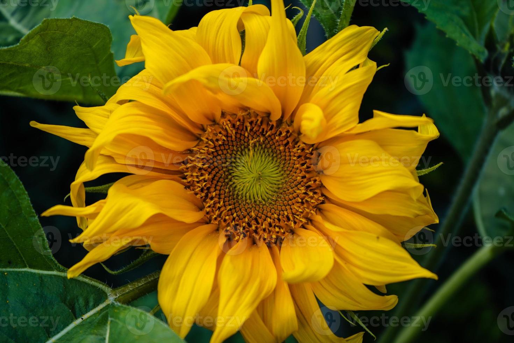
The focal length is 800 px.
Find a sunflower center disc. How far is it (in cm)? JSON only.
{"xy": [254, 177], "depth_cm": 31.0}
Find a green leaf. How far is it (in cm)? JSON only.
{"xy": [446, 87], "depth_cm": 44.2}
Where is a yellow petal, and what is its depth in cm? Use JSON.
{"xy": [142, 206], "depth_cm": 27.2}
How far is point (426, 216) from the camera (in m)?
0.279
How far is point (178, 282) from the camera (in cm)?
27.6
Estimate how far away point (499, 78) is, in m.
0.330
